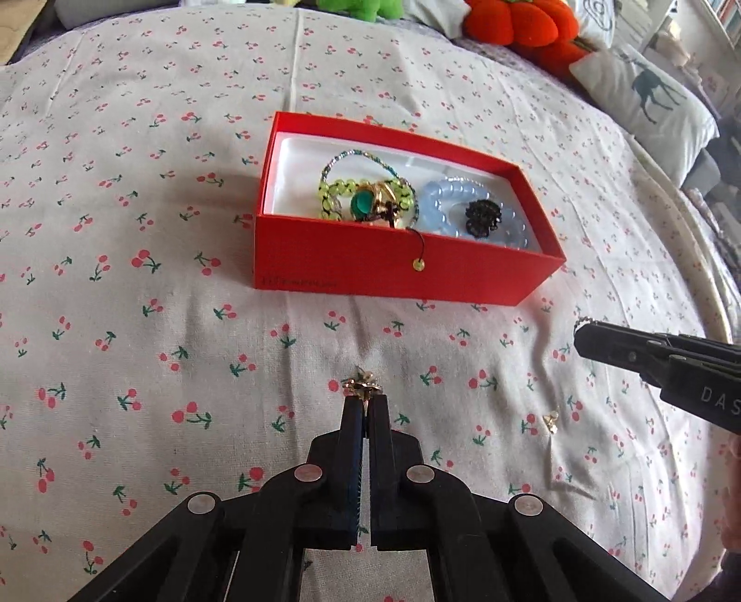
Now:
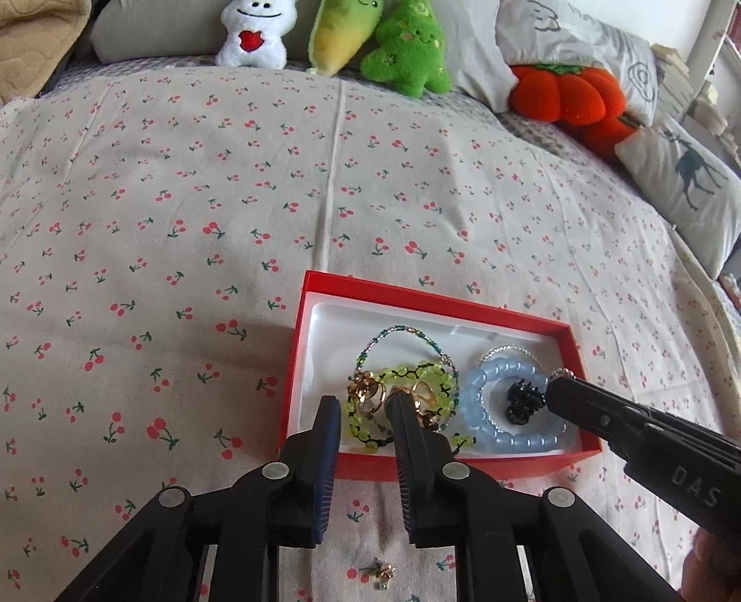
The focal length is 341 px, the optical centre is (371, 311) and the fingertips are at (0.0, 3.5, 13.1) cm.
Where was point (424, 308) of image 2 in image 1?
[380, 142]
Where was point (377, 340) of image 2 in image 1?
[338, 158]
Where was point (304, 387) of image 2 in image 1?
[276, 191]
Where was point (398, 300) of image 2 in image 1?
[357, 135]
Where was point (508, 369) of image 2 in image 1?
[463, 192]
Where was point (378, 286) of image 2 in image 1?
[338, 122]
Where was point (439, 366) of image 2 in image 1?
[397, 183]
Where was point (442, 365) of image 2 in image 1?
[400, 183]
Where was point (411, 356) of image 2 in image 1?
[371, 175]
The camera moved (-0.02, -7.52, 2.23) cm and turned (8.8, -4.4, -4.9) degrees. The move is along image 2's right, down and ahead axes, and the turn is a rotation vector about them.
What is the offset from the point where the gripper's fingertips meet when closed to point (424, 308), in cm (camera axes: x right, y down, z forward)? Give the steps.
Match in image 1: (380, 142)
Lens distortion: too large to triangulate
Depth by eye ≈ 19.3 cm
Right of the camera = (x − centre x) × depth ÷ focal length = (424 − 371) × 19.3 ÷ 341 = 3.0 cm
Down from the camera = (y − centre y) × depth ÷ focal length = (308 − 311) × 19.3 ÷ 341 = -0.2 cm
From the fingertips = (right, down, depth) − fingertips = (3.0, -0.2, 19.3) − (0.0, 3.5, 13.1) = (3.0, -3.7, 6.2) cm
Between the fingers? no
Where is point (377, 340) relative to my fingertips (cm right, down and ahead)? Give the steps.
Match in image 1: (338, 158)
Lens distortion: too large to triangulate
Depth by eye ≈ 17.3 cm
Right of the camera = (x − centre x) × depth ÷ focal length = (377 − 371) × 17.3 ÷ 341 = 0.3 cm
Down from the camera = (y − centre y) × depth ÷ focal length = (340 − 311) × 17.3 ÷ 341 = 1.5 cm
From the fingertips = (right, down, depth) − fingertips = (0.3, 1.5, 17.3) − (0.0, 3.5, 13.1) = (0.3, -2.0, 4.2) cm
Between the fingers? no
